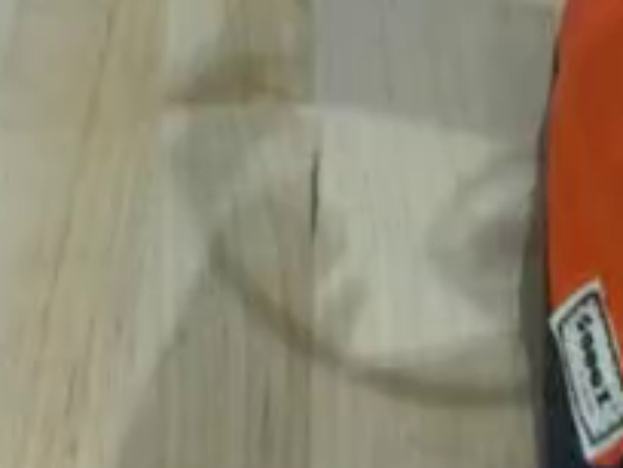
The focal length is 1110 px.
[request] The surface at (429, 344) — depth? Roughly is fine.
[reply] Roughly 30 cm
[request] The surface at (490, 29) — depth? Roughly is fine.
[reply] Roughly 36 cm
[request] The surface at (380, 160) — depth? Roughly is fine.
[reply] Roughly 33 cm
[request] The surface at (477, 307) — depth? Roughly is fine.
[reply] Roughly 30 cm
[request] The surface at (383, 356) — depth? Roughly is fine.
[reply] Roughly 30 cm
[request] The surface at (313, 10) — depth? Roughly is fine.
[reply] Roughly 37 cm
